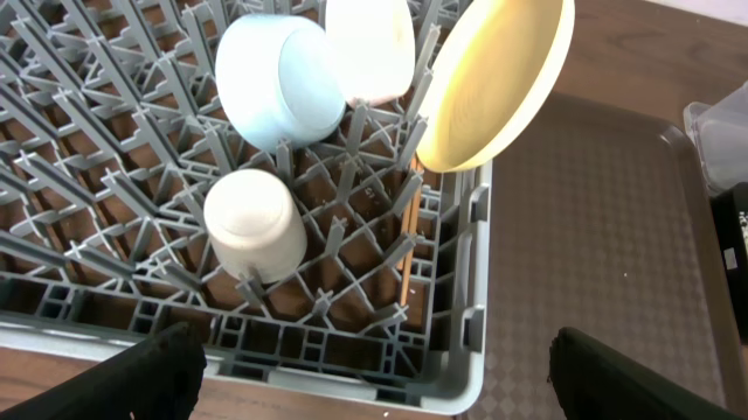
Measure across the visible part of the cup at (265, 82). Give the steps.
True span ≈ 9.5 cm
Edge pixels: (219, 93), (334, 67)
Span in pixels = √((334 - 219)² + (93 - 67)²) = 118 px
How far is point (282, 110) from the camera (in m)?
0.29
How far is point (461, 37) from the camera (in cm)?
37.9
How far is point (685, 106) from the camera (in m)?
0.52
